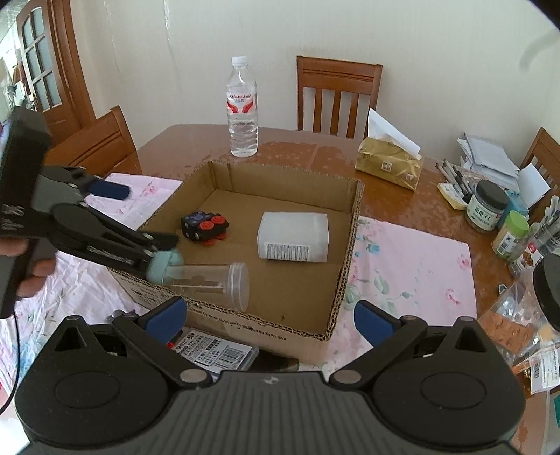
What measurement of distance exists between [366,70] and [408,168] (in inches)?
31.19

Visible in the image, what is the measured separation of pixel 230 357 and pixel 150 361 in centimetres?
19.0

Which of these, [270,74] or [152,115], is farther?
[152,115]

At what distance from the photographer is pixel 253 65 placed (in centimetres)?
109.6

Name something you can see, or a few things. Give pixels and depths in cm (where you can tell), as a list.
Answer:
- water bottle [243, 112]
- gold tissue pack [389, 164]: 44.9 cm
- teal cap [164, 264]
- open cardboard box [351, 245]: 26.6 cm
- white plastic container [294, 236]: 30.3 cm
- clear tube [213, 280]

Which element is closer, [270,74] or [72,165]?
[72,165]

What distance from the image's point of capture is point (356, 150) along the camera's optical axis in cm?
56.8

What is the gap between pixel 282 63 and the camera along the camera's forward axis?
3.463 ft

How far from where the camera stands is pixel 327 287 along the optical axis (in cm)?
29.8

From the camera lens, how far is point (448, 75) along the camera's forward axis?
797 millimetres

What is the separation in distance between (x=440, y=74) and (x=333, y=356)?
4.104 ft

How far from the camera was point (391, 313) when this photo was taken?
287 mm

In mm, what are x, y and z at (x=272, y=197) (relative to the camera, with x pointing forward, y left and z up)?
(428, -2, 70)

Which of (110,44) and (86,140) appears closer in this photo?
(86,140)

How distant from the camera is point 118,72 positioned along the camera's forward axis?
129.2 cm

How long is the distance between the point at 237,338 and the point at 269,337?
45 millimetres

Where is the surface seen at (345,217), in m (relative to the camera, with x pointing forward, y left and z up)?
(0.390, -0.115, 0.035)

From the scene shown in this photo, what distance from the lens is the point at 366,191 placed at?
0.457m
